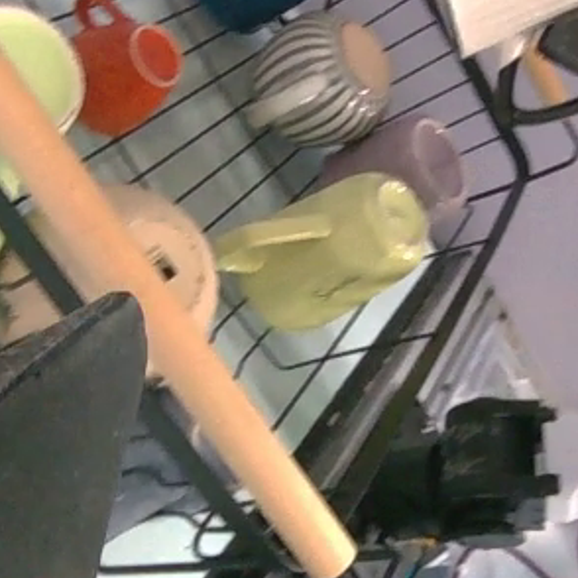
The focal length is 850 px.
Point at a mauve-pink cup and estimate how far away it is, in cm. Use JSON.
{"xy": [409, 150], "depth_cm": 62.1}
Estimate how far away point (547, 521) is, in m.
0.536
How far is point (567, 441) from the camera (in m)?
0.537
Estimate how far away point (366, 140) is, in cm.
64.4
